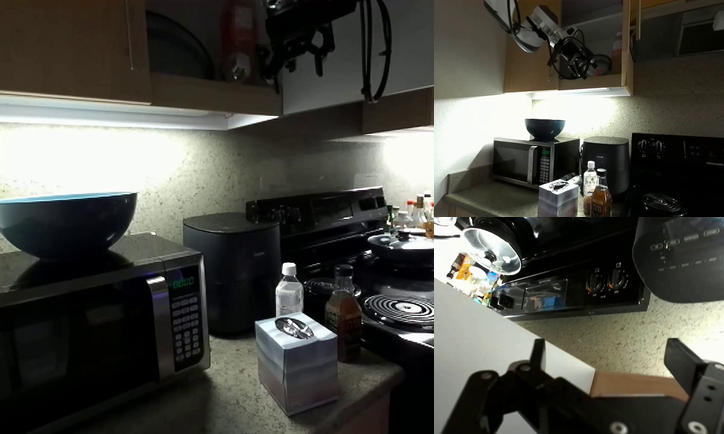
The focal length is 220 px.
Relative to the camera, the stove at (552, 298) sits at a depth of 0.846 metres.
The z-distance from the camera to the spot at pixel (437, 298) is 0.196 metres.
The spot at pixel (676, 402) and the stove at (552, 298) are 0.776 metres apart.
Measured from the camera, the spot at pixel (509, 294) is 1.042 metres away.
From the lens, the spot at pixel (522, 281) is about 1.022 metres away.
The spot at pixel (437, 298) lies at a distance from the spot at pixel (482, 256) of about 0.841 metres.
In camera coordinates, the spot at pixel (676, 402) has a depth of 0.096 metres.
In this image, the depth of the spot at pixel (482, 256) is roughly 0.938 metres.
